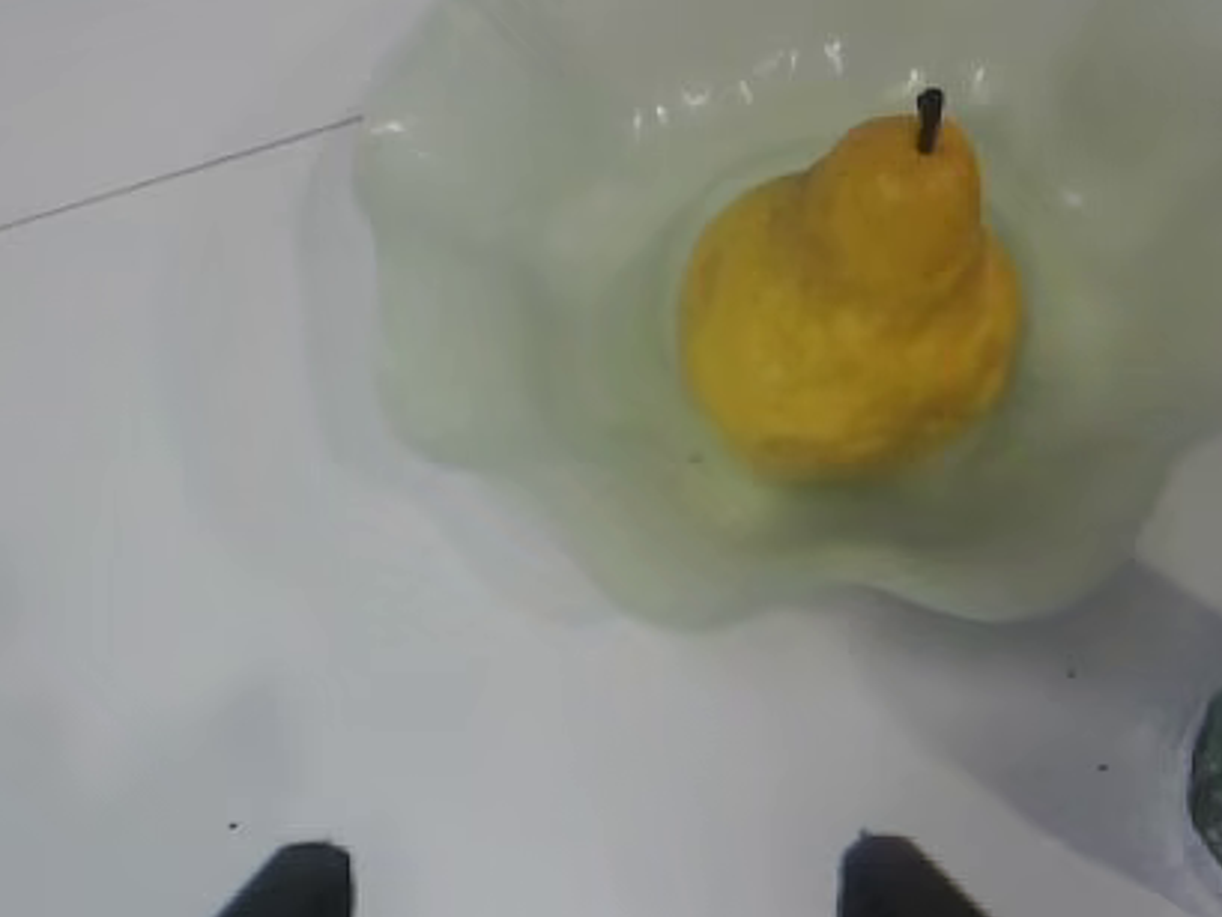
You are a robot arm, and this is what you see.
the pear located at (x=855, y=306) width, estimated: 2.8 in
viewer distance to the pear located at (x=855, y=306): 11.8 in
